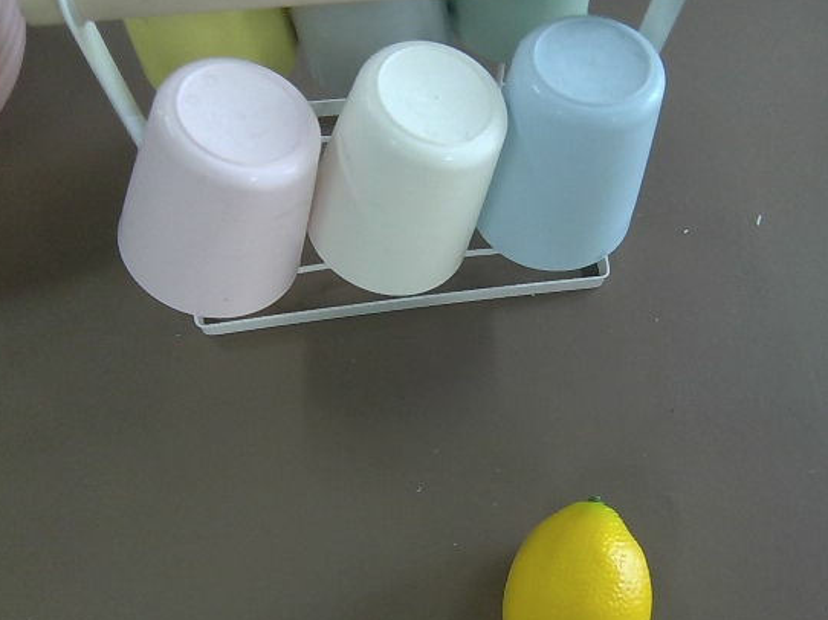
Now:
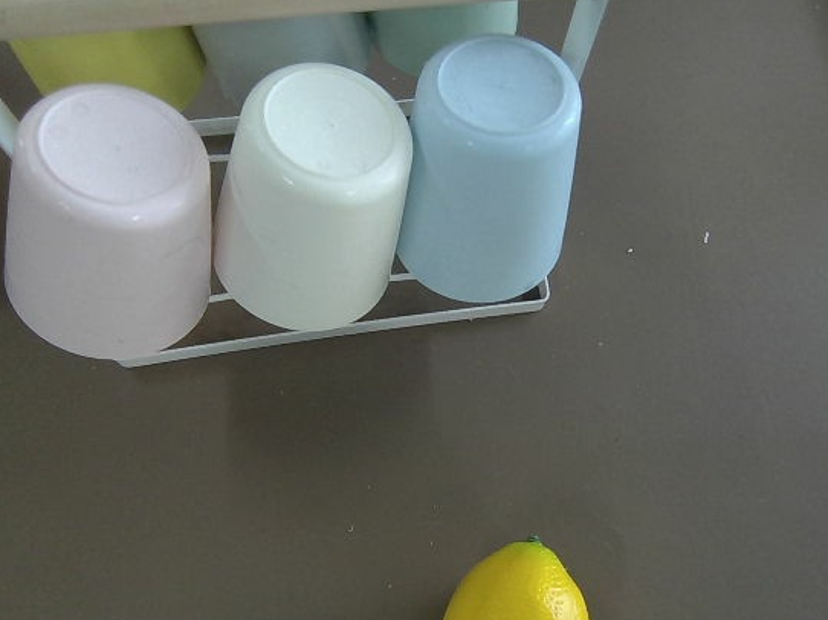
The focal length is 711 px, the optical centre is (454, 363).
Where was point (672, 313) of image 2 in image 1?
[726, 292]
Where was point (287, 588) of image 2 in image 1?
[360, 542]
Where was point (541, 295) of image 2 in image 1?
[600, 272]
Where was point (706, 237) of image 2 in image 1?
[759, 220]
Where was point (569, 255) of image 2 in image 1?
[626, 235]
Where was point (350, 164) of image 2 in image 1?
[453, 132]
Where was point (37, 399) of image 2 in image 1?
[127, 360]
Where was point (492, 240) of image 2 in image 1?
[574, 209]
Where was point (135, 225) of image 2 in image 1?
[258, 185]
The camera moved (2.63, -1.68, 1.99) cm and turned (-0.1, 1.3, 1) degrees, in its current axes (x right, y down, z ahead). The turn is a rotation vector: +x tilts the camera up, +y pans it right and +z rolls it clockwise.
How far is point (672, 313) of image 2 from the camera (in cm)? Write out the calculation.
Same point in image 1: (726, 292)
Lens distortion: small
With the camera's turn undone = (726, 292) rotated by (0.1, -1.3, -1) degrees = (706, 287)
Disparity in x = 706 - 672 = 34 px
Pixels from centre = 706 - 454 = 252 px
Depth = (focal length · move right - pixels from centre · move ahead) / disparity = (711 · 2.63 - 252 · 1.99) / 34 = (1869.93 - 501.48) / 34 = 1368.45 / 34 = 40.2 cm
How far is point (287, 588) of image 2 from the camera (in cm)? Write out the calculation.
Same point in image 1: (360, 542)
Lens distortion: small
With the camera's turn undone = (360, 542) rotated by (0.1, -1.3, -1) degrees = (347, 543)
Disparity in x = 347 - 287 = 60 px
Pixels from centre = 347 - 454 = -107 px
Depth = (focal length · move right - pixels from centre · move ahead) / disparity = (711 · 2.63 - (-107) · 1.99) / 60 = (1869.93 - (-212.93)) / 60 = 2082.86 / 60 = 34.7 cm
